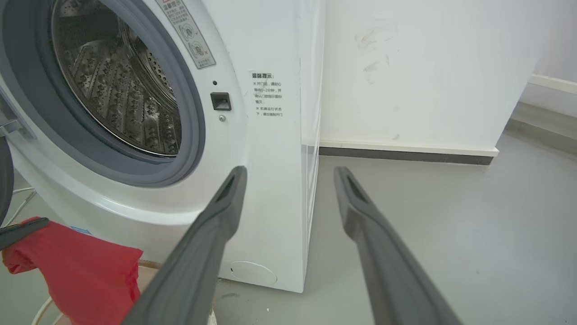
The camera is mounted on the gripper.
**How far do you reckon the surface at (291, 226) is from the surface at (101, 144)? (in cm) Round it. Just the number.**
42

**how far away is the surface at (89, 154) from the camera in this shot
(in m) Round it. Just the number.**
0.41

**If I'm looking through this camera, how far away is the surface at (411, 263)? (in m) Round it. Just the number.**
0.06

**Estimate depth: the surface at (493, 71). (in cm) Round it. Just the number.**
68

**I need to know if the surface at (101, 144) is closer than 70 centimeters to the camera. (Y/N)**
Y

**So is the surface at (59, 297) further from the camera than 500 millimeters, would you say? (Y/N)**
N

